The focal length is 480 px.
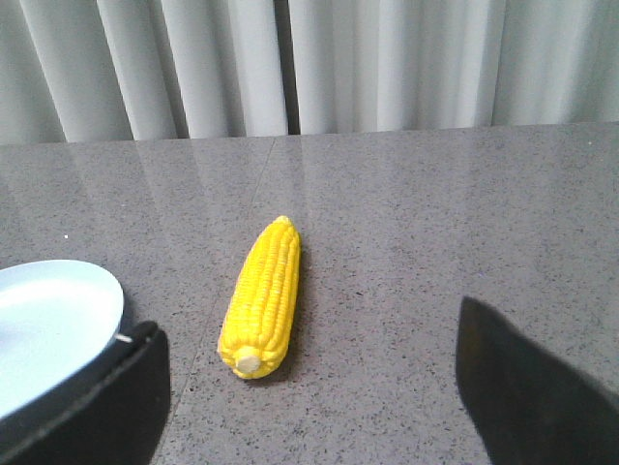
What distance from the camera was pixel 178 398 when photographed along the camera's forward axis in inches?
12.88

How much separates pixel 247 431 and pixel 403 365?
11.5 cm

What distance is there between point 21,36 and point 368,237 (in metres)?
0.584

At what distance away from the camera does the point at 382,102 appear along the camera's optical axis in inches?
26.86

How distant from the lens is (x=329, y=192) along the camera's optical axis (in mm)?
558

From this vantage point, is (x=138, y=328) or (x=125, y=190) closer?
(x=138, y=328)

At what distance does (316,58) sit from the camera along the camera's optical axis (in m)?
0.660

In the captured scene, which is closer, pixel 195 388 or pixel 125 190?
pixel 195 388

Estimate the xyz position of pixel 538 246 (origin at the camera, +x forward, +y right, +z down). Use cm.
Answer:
(43.9, 21.2, 2.3)

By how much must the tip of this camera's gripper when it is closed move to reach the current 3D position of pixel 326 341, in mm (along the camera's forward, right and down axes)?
(244, 12, 59)

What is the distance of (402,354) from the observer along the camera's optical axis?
1.130ft

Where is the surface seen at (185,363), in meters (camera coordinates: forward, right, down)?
(0.353, -0.089, 0.105)

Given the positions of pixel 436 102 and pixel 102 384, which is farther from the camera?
pixel 436 102

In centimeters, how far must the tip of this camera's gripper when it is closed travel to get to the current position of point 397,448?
20.4

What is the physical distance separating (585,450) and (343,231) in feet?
1.378

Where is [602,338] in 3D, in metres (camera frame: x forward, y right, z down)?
(0.343, 0.211, 0.084)

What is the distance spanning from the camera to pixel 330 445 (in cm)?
29.0

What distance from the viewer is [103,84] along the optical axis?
71.5 cm

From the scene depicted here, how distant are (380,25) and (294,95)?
154 mm

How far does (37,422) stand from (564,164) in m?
0.615

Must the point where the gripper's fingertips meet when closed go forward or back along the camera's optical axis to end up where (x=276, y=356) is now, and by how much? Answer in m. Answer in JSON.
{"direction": "forward", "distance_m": 0.197}

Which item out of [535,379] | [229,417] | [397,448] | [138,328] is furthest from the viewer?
[229,417]

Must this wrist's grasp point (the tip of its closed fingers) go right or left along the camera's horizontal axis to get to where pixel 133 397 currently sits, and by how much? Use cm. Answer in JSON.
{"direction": "left", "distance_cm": 3.7}

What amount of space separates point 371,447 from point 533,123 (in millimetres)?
570

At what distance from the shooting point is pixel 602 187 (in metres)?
0.519

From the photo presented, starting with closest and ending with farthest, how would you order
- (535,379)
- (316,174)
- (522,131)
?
(535,379) → (316,174) → (522,131)

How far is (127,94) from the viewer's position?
0.704m
